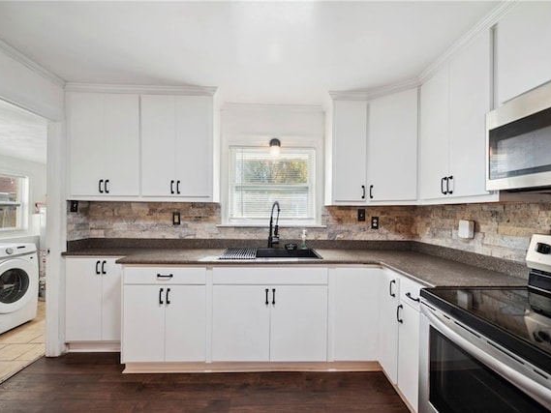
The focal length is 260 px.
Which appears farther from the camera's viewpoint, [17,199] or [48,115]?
[17,199]

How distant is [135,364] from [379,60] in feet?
9.73

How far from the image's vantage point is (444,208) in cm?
223

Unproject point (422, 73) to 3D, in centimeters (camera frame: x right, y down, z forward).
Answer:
(115, -104, 205)

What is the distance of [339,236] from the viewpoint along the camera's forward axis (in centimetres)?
266

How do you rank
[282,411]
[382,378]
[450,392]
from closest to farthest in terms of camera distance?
[450,392] → [282,411] → [382,378]

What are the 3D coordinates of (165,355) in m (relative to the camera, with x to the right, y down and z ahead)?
(-0.85, 1.15, 2.02)

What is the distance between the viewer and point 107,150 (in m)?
2.31

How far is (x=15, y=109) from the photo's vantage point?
2338 mm

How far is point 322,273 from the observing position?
6.77 ft

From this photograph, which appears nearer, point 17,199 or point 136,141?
point 136,141

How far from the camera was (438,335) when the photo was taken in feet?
4.15

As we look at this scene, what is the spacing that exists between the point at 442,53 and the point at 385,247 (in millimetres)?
1673

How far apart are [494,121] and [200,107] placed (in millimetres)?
2091

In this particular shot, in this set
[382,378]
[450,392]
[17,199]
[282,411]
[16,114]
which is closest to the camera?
[450,392]

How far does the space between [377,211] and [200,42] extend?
211 centimetres

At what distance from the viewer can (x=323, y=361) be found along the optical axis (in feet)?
6.74

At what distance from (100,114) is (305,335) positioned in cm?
256

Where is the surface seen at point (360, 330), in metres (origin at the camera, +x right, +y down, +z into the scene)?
(0.67, 0.97, 2.05)

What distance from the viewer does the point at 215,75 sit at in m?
2.11

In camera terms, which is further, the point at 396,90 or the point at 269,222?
the point at 269,222

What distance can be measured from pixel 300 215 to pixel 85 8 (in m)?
2.22

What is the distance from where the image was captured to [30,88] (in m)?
1.97
